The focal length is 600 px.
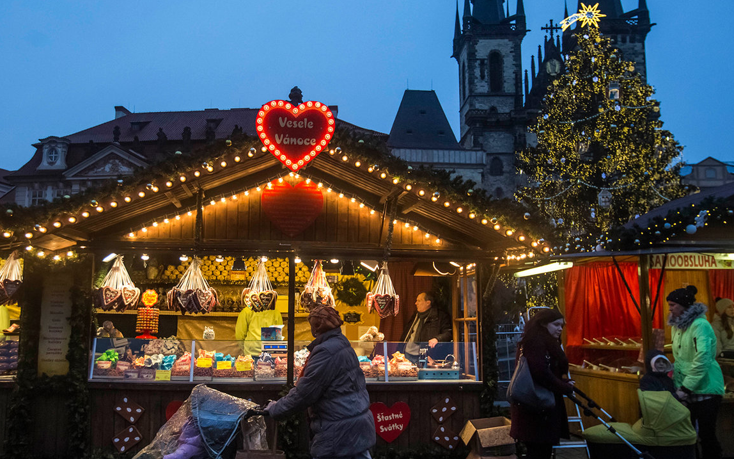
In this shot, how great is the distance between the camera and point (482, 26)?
64.2m

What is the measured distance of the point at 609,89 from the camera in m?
19.4

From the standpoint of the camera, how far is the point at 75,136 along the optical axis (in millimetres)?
42154

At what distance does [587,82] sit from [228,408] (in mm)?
18832

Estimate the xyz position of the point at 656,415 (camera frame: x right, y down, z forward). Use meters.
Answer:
(2.44, 1.56, 4.84)

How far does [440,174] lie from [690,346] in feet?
10.2

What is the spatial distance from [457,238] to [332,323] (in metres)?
3.55

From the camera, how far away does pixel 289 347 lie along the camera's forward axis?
23.1 ft

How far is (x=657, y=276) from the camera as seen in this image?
9.09 m

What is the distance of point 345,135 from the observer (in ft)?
21.8

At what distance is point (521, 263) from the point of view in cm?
818

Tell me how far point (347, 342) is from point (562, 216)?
17952 millimetres

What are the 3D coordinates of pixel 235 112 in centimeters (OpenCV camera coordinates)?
(-956, -848, 4539)

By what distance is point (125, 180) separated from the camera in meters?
6.58

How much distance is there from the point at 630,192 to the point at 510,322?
6023mm

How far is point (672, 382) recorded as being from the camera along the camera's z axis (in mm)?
5222

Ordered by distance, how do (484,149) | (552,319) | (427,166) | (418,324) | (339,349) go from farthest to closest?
(484,149) → (418,324) → (427,166) → (552,319) → (339,349)

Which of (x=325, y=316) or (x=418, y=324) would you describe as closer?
(x=325, y=316)

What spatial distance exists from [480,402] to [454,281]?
242 centimetres

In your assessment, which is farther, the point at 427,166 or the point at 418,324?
the point at 418,324

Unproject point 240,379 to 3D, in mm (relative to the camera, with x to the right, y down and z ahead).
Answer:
(-1493, 1771, 7142)

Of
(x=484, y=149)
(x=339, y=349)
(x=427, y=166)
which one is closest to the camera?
(x=339, y=349)

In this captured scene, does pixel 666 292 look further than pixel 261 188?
Yes
